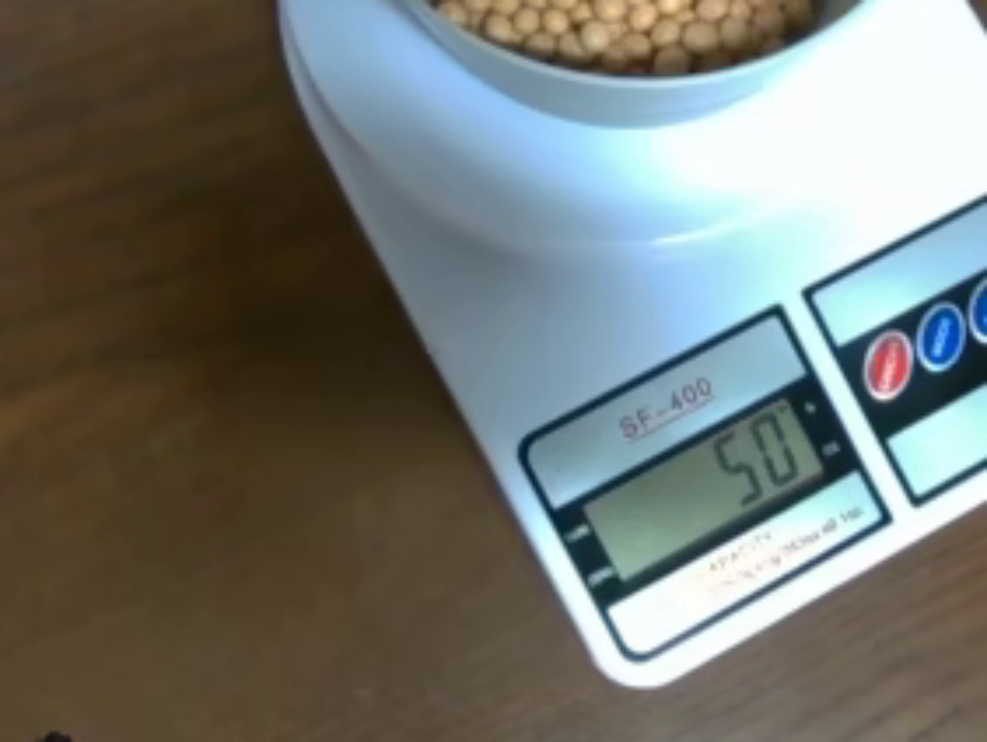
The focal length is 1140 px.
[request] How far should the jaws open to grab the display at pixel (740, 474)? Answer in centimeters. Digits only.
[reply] 1.9
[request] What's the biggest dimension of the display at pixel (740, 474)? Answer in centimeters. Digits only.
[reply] 5.1
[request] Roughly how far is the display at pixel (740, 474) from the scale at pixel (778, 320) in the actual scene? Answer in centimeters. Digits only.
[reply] 3.6
